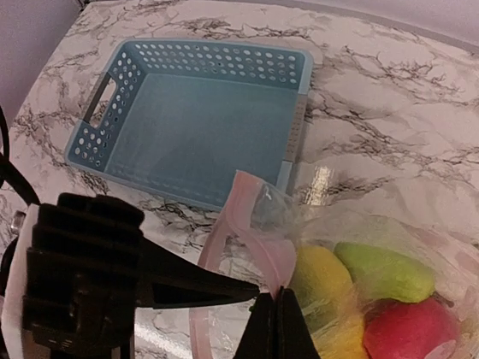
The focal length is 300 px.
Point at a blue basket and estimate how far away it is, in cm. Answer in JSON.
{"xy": [200, 111], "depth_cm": 42.2}
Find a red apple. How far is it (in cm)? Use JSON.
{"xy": [416, 332], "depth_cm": 17.7}
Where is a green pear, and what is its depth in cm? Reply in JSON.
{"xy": [385, 273], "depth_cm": 20.5}
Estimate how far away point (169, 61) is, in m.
0.423
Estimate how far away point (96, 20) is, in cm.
56.2
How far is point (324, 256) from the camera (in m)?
0.225
